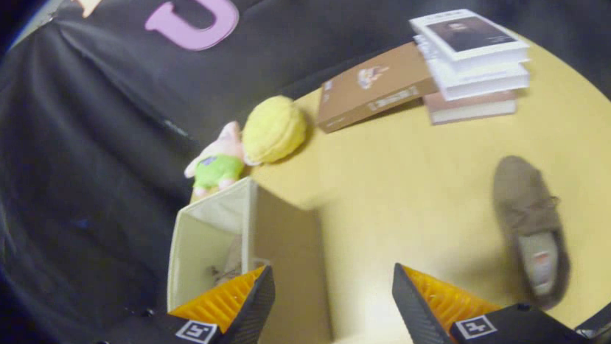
Find out if the yellow table located at column 418, row 199 is farther than 80 centimeters from the camera
No.

Determine the distance from the small plush toy located at column 217, row 164 to the open beige storage box located at column 248, row 250.
Approx. 38.7 centimeters.

What's the camera's distance to the small plush toy located at column 217, row 164?
Approx. 57.7 centimeters.

Can you tell if the spot at column 179, row 166 is more than 210 centimeters away from the camera?
No.

Do you think the flat brown book located at column 373, row 88 or the open beige storage box located at column 248, row 250 is closer to the camera?
The open beige storage box.

